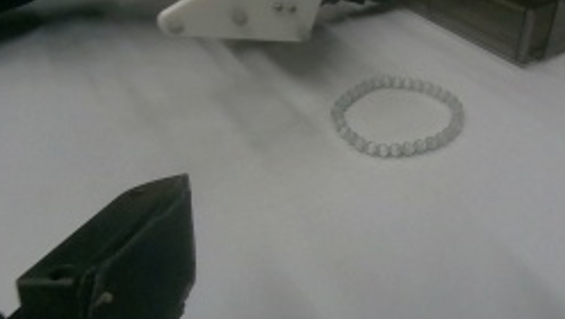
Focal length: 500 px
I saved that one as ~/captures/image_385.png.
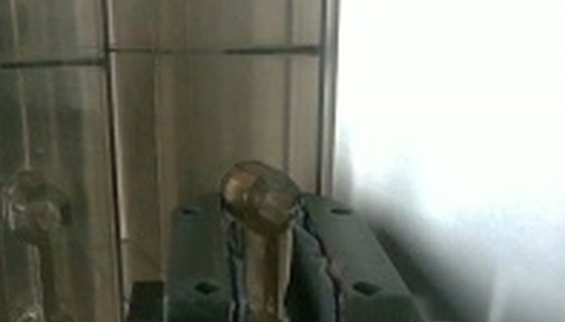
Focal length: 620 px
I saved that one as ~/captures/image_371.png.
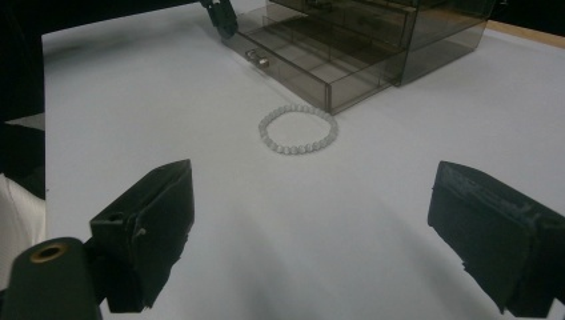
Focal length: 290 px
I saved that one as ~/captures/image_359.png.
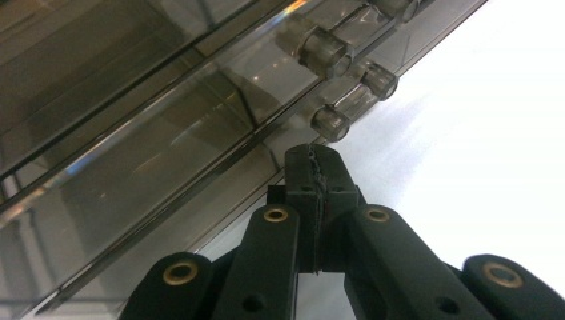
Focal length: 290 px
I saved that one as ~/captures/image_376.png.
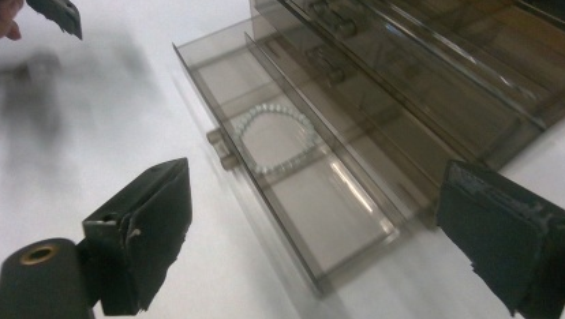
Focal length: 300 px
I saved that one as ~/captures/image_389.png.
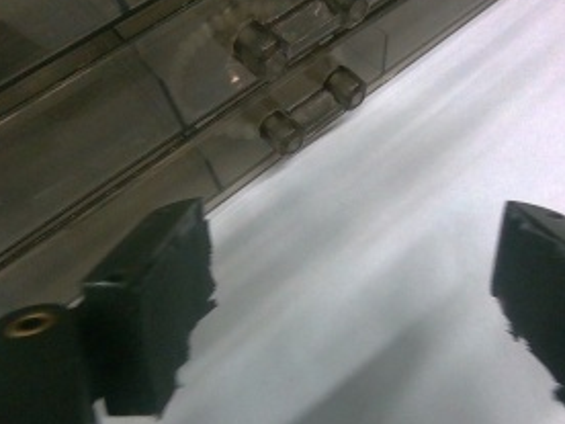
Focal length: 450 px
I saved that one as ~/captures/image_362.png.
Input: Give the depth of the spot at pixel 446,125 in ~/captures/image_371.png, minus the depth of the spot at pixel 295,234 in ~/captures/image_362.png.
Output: -47 mm
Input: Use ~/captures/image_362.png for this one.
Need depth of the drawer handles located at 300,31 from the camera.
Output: 108 mm
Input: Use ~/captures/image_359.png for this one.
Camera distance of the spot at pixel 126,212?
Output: 64 mm
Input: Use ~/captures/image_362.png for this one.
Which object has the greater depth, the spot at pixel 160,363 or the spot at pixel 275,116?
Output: the spot at pixel 275,116
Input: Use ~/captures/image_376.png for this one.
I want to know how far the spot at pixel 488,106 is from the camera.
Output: 116 mm
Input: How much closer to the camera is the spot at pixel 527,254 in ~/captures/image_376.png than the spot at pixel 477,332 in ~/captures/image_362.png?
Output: 27 mm
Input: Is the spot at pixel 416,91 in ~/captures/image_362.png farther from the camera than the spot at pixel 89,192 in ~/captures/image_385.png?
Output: no
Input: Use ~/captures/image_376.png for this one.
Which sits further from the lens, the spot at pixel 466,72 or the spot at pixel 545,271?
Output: the spot at pixel 466,72
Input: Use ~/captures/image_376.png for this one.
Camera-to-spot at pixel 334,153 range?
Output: 92 mm
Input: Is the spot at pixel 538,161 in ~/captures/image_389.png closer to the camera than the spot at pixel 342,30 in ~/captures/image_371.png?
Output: no
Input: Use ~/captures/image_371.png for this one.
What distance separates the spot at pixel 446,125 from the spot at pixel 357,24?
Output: 19 mm
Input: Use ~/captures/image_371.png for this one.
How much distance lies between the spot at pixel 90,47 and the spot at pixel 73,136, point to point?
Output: 13 mm
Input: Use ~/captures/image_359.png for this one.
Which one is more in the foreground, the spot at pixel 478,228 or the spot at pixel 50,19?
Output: the spot at pixel 478,228
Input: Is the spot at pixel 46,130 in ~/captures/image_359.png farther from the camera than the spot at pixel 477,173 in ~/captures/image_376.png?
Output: yes
